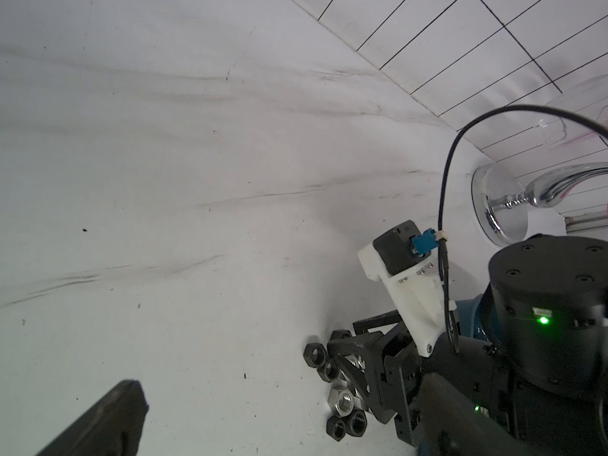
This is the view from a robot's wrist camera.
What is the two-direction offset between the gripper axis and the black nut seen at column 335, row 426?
To line the gripper up with the black nut seen at column 335, row 426 in its own frame, it should move 2.6 in right and 8.4 in down.
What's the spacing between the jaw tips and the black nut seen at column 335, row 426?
Something like 9.8 in.
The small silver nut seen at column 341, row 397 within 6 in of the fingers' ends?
no
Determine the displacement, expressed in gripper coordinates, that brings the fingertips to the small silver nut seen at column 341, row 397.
Move the gripper 3.0 in right, 8.1 in down and 5.3 in forward.
